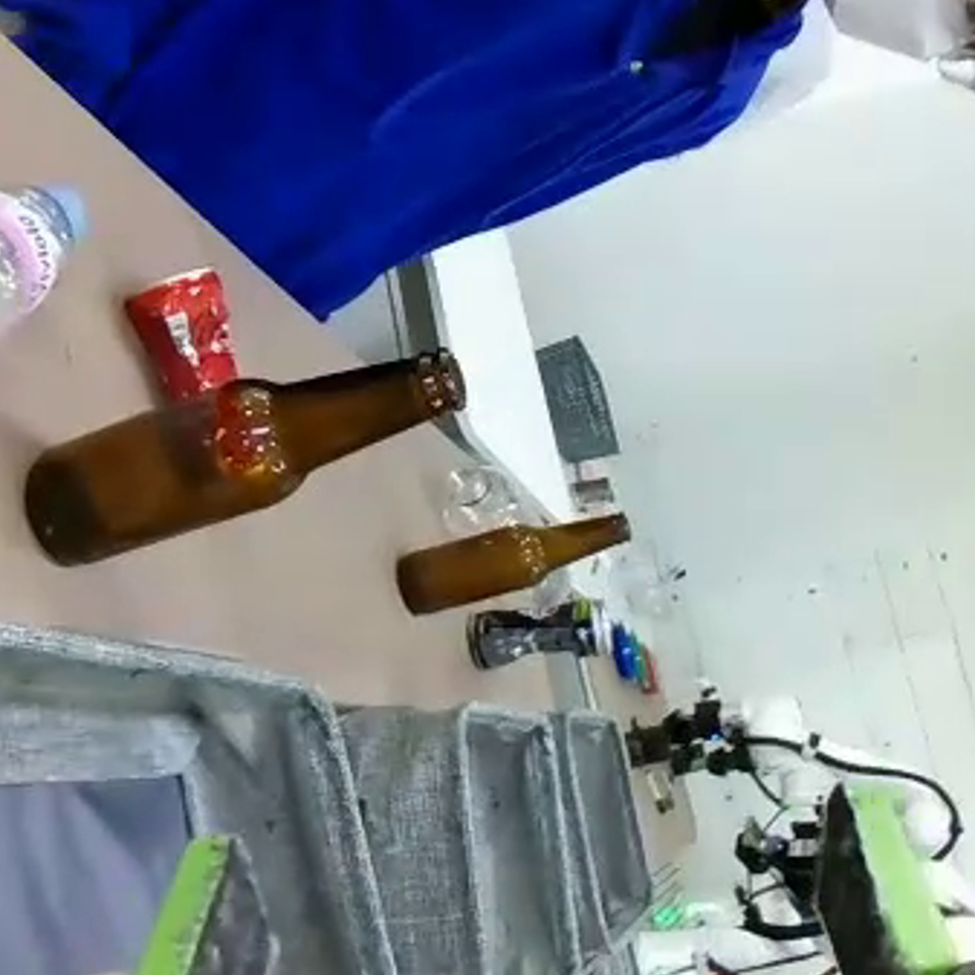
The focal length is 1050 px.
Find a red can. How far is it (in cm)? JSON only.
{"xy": [183, 313], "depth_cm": 52.3}
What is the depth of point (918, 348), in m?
3.319
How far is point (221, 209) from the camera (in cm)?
73.0
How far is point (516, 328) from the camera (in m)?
1.770
